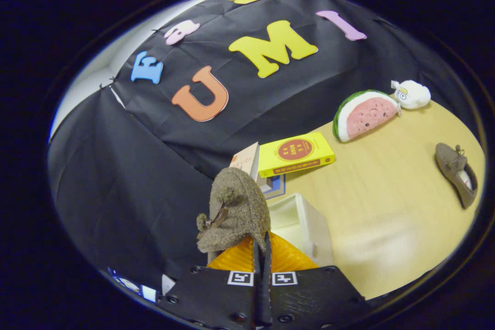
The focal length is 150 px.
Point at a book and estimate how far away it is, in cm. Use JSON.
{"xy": [296, 153], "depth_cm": 51.2}
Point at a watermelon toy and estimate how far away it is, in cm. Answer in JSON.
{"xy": [365, 114], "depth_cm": 39.9}
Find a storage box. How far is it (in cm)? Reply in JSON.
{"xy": [307, 224], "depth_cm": 22.2}
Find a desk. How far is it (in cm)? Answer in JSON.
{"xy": [383, 206], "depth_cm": 26.1}
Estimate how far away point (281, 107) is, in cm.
71.2
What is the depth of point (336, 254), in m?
0.251
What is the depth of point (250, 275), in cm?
6.1
